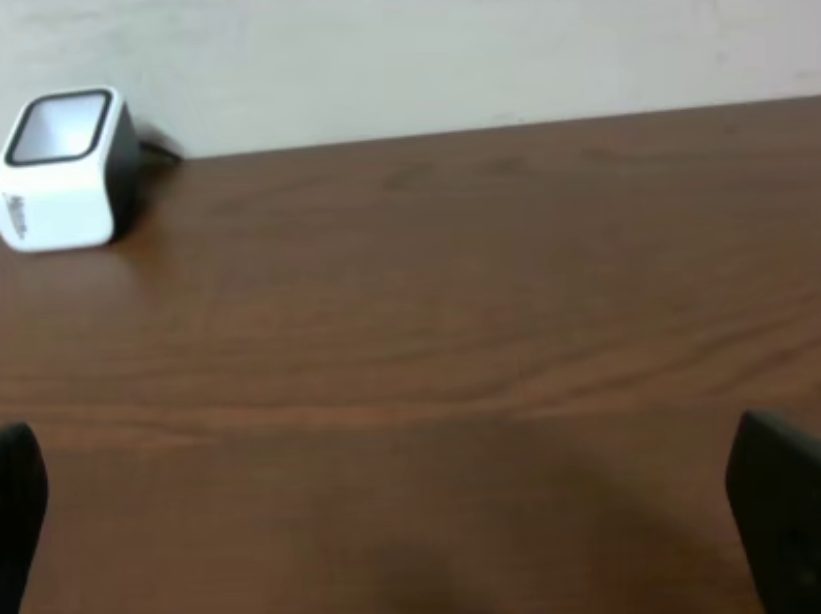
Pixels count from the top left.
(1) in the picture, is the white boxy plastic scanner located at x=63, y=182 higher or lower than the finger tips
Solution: higher
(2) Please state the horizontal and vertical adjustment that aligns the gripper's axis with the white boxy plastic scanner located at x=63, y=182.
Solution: 22.1 centimeters to the left, 8.6 centimeters down
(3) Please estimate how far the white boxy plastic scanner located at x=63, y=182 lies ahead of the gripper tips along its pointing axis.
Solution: 36.7 centimeters
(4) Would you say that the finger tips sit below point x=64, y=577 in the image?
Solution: no
